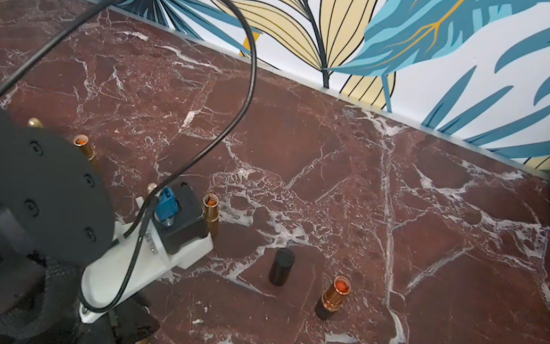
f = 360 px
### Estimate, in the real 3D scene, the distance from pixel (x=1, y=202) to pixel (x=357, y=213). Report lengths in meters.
0.411

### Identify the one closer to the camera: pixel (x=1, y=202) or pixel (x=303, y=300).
pixel (x=1, y=202)

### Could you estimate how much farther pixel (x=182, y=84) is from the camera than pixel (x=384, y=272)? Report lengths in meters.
0.135

